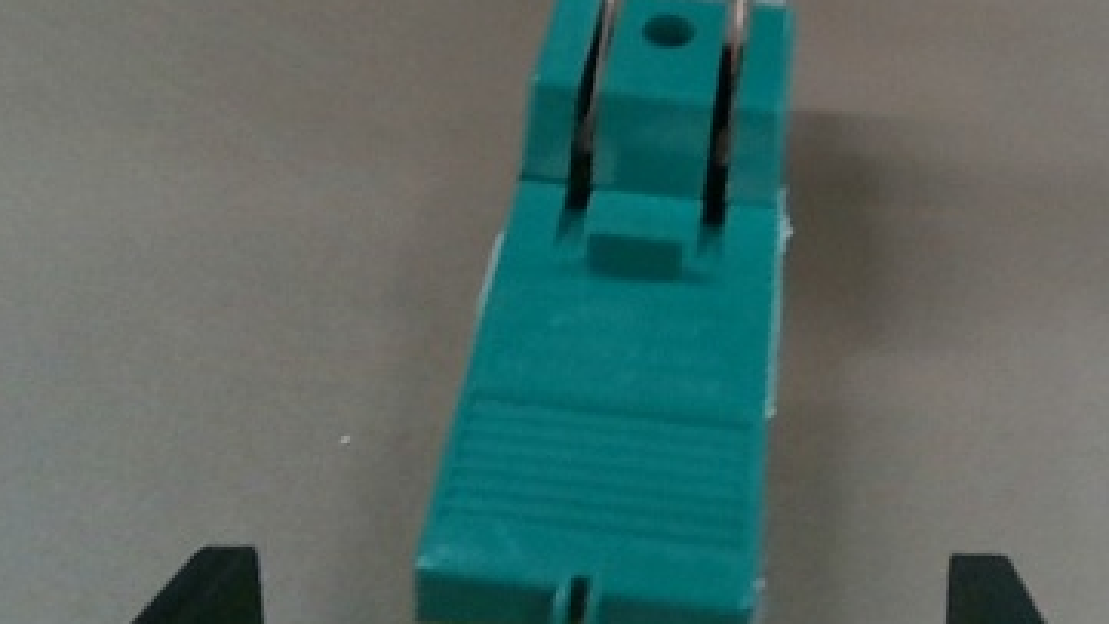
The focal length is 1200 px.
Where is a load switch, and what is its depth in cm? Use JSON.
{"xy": [625, 407], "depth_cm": 16.5}
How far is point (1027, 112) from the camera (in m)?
0.261
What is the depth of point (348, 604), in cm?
17.3
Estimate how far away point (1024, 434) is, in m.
0.200
